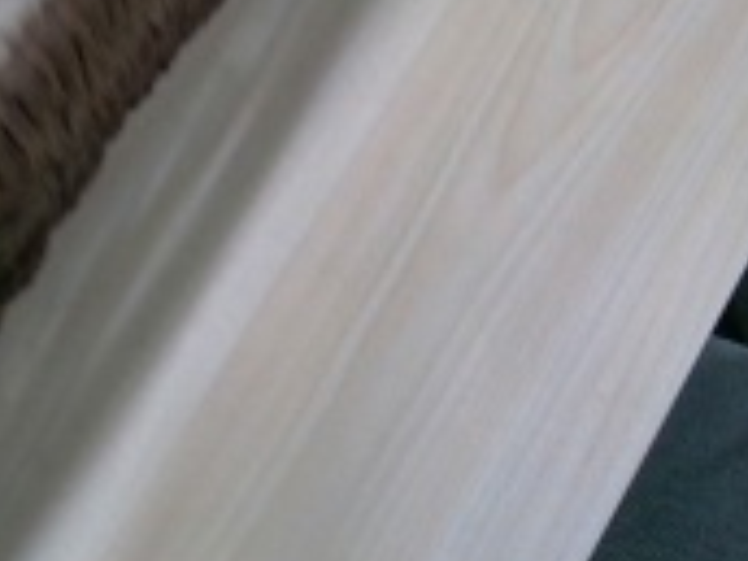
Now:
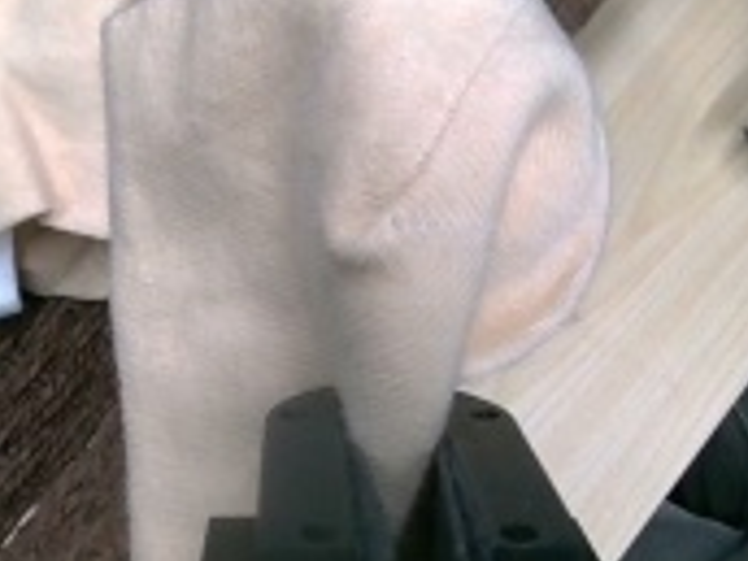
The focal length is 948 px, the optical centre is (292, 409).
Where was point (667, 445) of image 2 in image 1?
[733, 212]
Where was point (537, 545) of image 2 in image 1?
on the gripper
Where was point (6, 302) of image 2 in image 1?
out of view
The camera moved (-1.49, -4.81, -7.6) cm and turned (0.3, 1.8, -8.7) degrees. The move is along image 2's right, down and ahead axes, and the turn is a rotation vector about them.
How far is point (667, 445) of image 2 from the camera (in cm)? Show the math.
In image 1: (733, 212)
Lens distortion: small
With the camera's turn undone = (733, 212) rotated by (-0.3, -1.8, 8.7) degrees = (721, 286)
Parallax in y = 286 − 445 = -159 px
Pixels from centre = 286 − 409 = -123 px
Depth = (focal length × move down − pixels from centre × move ahead) / parallax = (948 × (-4.81) − (-123) × (-7.6)) / (-159) = (-4559.88 − 934.8) / (-159) = -5494.68 / (-159) = 34.6 cm
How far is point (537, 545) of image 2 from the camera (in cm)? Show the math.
In image 1: it moves with the camera, so can't triangulate
Estimated depth ≈ 7.6 cm
